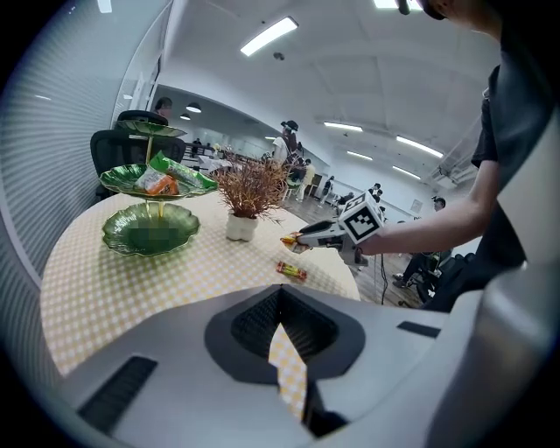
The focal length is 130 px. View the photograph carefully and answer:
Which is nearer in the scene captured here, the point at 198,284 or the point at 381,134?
the point at 198,284

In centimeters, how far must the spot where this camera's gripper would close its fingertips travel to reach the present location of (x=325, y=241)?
21.0

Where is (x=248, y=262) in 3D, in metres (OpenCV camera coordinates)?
(-0.081, 0.106, 0.334)

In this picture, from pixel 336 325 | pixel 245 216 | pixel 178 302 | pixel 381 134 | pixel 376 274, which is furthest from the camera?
pixel 381 134

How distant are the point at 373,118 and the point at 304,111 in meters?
2.210

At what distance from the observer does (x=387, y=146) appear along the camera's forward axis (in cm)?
374.6

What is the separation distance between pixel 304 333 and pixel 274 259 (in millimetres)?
311

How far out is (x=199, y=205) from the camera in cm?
51.3

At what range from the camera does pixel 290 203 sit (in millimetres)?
4136

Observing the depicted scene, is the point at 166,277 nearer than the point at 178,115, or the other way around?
the point at 166,277

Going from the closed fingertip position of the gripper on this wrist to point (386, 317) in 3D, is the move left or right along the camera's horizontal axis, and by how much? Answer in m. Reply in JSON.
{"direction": "right", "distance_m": 0.044}

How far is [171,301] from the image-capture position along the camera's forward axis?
6.76 inches

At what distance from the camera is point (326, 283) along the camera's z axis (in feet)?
1.152

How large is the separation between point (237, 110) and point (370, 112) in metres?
3.671

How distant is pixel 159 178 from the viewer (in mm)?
132

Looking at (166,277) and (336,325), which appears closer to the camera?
(336,325)

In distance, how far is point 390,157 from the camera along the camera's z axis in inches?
171.64

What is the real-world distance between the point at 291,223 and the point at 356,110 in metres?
4.415

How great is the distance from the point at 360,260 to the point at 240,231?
0.337m

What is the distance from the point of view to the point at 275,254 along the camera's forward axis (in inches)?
15.82

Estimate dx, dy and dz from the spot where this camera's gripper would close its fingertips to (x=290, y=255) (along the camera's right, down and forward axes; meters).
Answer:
(0.026, 0.055, 0.312)

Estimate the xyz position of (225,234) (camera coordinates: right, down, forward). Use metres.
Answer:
(-0.175, 0.039, 0.407)

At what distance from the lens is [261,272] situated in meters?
0.315

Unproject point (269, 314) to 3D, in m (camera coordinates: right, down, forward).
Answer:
(-0.007, 0.068, 0.085)

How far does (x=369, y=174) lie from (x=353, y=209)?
633.9 cm

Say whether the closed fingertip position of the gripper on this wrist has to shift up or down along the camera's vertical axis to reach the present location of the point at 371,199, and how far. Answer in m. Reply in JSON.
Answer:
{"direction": "up", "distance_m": 0.098}

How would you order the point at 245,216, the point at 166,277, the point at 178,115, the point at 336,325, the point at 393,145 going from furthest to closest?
the point at 393,145, the point at 178,115, the point at 245,216, the point at 166,277, the point at 336,325
